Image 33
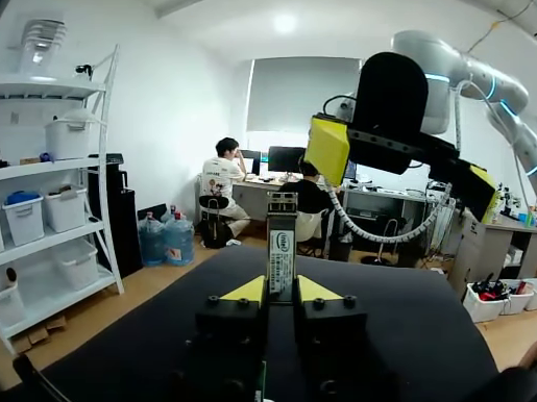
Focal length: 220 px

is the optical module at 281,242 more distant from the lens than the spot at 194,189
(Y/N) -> N.
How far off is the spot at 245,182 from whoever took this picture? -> Approximately 8.2 feet.
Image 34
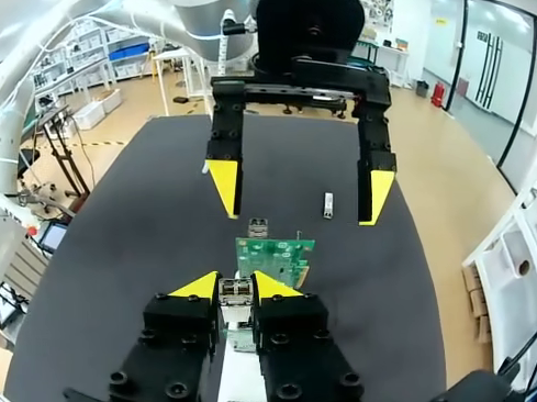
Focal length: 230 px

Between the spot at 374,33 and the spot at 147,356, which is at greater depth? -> The spot at 374,33.
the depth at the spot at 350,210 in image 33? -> Approximately 8.4 feet.
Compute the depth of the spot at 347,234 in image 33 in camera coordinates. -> Approximately 7.2 feet.
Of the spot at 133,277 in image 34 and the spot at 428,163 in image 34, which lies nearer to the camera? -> The spot at 133,277 in image 34.
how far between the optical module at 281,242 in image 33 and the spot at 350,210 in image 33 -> Approximately 8.6 feet.
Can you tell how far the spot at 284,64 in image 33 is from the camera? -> Approximately 9.2 feet.
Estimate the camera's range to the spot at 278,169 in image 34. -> Approximately 1.6 feet.
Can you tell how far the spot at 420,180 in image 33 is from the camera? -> Approximately 7.9 feet.
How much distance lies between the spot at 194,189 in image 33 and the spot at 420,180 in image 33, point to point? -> Approximately 9.9 feet.
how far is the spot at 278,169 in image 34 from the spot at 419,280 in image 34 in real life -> Approximately 1.2 feet.
